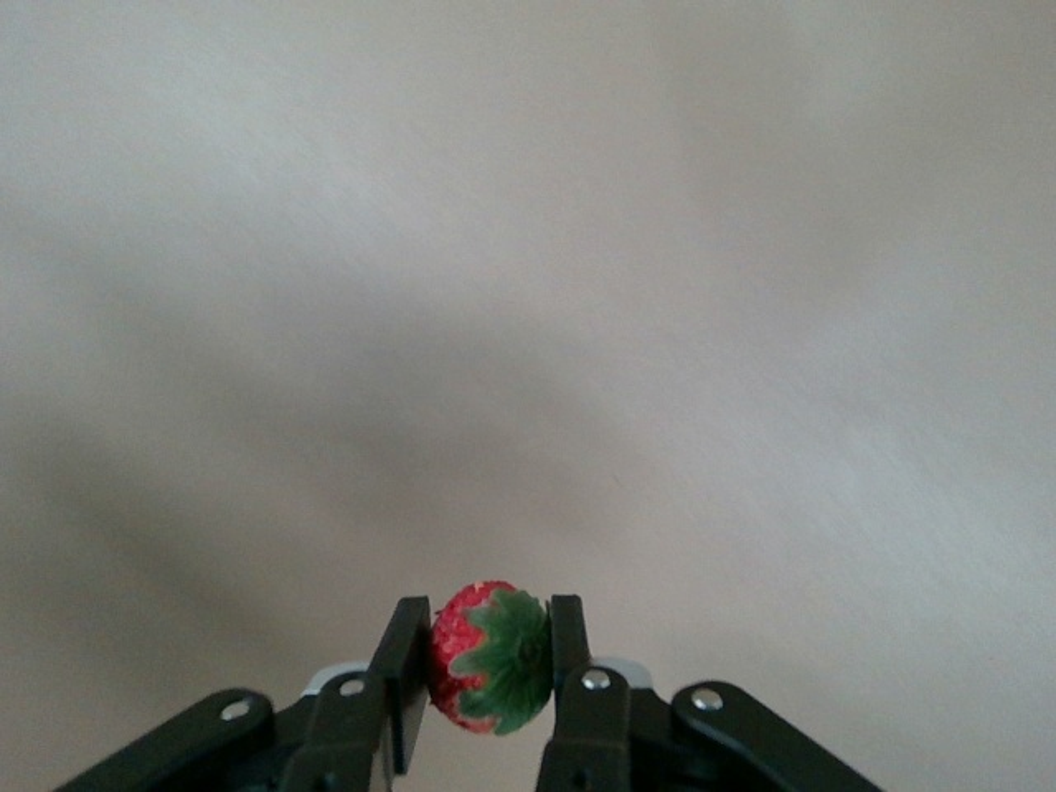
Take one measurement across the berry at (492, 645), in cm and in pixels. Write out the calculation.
Real span: about 3.3 cm
Edges: (492, 581), (492, 733)
Apparent span = 733 - 581 = 152 px
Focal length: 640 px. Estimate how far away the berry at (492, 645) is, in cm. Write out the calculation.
Depth = focal length * real span / apparent span = 640 * 3.3 / 152 = 13.9 cm
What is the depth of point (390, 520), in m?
0.330
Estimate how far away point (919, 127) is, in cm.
29.3
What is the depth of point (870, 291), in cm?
29.6
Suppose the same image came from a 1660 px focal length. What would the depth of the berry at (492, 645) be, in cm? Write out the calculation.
Depth = focal length * real span / apparent span = 1660 * 3.3 / 152 = 36.0 cm
